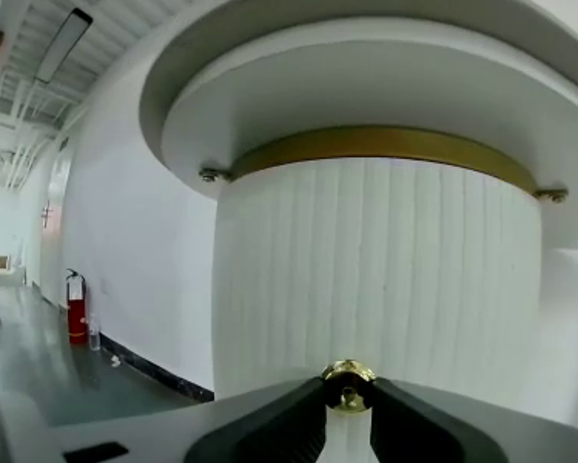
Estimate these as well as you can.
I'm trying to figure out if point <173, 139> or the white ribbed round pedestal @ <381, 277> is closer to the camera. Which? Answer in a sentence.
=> From the camera's viewpoint, the closer of point <173, 139> and the white ribbed round pedestal @ <381, 277> is the white ribbed round pedestal @ <381, 277>.
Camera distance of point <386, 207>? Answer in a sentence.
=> Along the camera's viewing axis, point <386, 207> is 4.6 inches out.
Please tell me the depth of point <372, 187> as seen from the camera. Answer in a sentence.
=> The depth of point <372, 187> is 4.8 inches.
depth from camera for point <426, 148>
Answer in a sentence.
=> Point <426, 148> sits 4.5 inches from the camera.
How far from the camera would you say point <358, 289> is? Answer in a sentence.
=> In camera coordinates, point <358, 289> has a depth of 4.6 inches.
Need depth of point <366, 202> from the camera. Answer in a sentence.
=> Point <366, 202> is at a depth of 4.8 inches.
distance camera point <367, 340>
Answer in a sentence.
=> In this image, the depth of point <367, 340> is roughly 4.3 inches.
